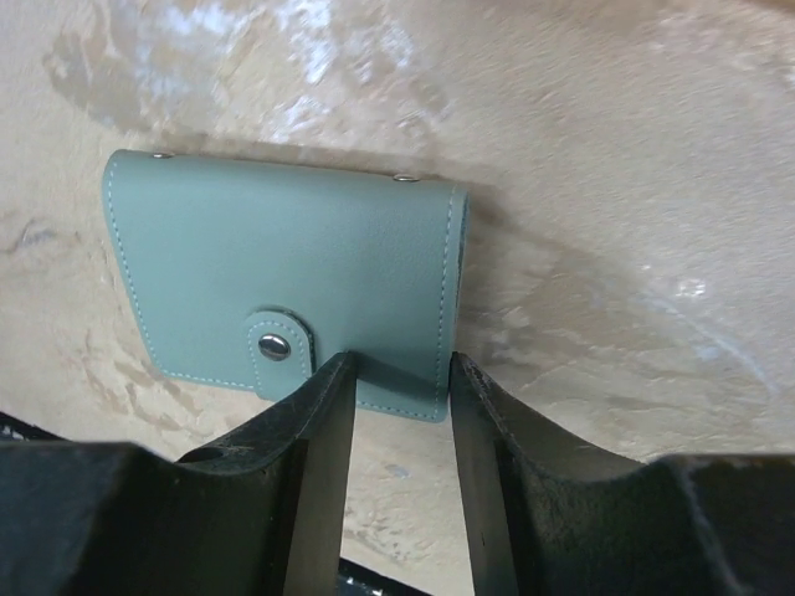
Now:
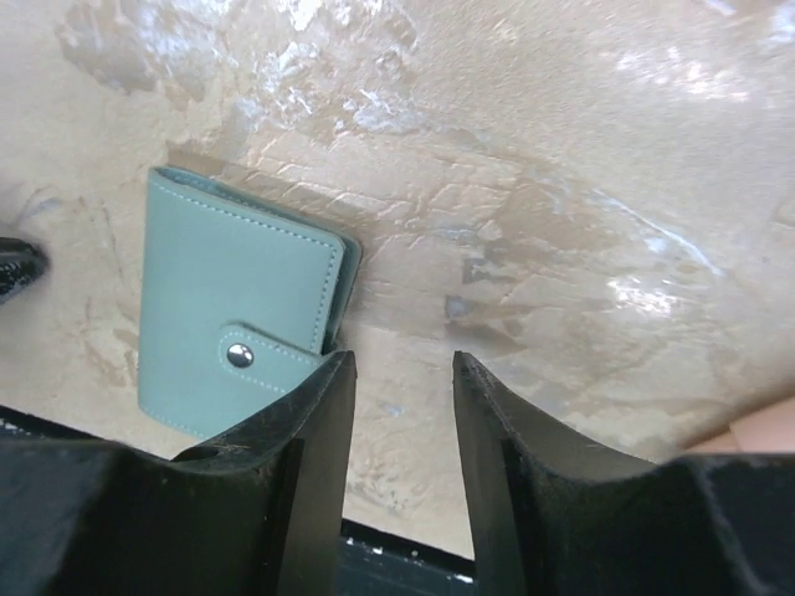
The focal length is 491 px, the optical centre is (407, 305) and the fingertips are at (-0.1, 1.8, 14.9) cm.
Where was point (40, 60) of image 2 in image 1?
[28, 89]
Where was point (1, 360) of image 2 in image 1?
[3, 375]
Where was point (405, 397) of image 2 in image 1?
[413, 463]
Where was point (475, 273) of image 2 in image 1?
[496, 357]
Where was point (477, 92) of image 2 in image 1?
[514, 171]
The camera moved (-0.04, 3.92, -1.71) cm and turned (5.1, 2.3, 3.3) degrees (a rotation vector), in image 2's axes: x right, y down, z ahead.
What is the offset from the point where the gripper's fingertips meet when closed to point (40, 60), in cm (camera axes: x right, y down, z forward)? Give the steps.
Match in image 1: (28, 89)
Lens distortion: small
With the camera's turn undone = (28, 89) rotated by (-5.1, -2.3, -3.3) degrees = (-2, 156)
Parallax in y = 156 - 60 = 96 px
Pixels from centre = 156 - 305 = -149 px
Depth = (focal length × move down - pixels from centre × move ahead) / parallax = (491 × 3.92 - (-149) × (-1.71)) / 96 = (1924.72 - 254.79) / 96 = 1669.93 / 96 = 17.4 cm
Right of the camera ≈ -13.2 cm
Down from the camera ≈ -8.9 cm
Offset = (right, down, depth) - fingertips = (-13.2, -8.9, 17.4) - (-0.1, 1.8, 14.9) = (-13.1, -10.7, 2.5) cm
Between the fingers? no
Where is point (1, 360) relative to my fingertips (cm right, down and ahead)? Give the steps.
Match in image 1: (3, 375)
Lens distortion: small
With the camera's turn undone = (3, 375) rotated by (-5.1, -2.3, -3.3) degrees = (-33, 449)
Parallax in y = 449 - 360 = 89 px
Pixels from centre = 449 - 305 = 144 px
Depth = (focal length × move down - pixels from centre × move ahead) / parallax = (491 × 3.92 - 144 × (-1.71)) / 89 = (1924.72 - (-246.24)) / 89 = 2170.96 / 89 = 24.4 cm
Right of the camera ≈ -20.5 cm
Down from the camera ≈ 2.8 cm
Offset = (right, down, depth) - fingertips = (-20.5, 2.8, 24.4) - (-0.1, 1.8, 14.9) = (-20.4, 1.0, 9.5) cm
Between the fingers? no
